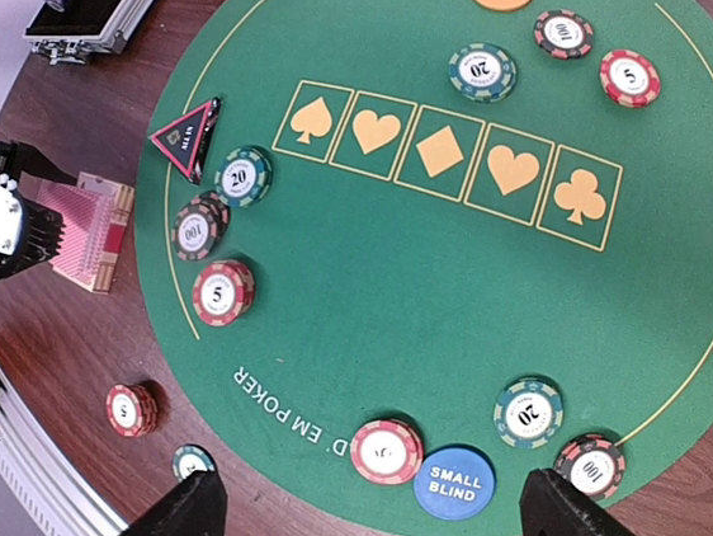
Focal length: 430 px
From where this photo was taken, how far away is the spot at (333, 342)? Answer: 262 mm
I want to know how far the spot at (642, 135) is from the camera. Answer: 220 mm
I want to know how far the spot at (390, 313) is from the camera. Answer: 254 mm
Using depth, how far is the spot at (346, 404) from the spot at (146, 443)? Answer: 177 mm
Which of the spot at (146, 443) and the spot at (418, 324) is at the front, depth-wise? Answer: The spot at (418, 324)
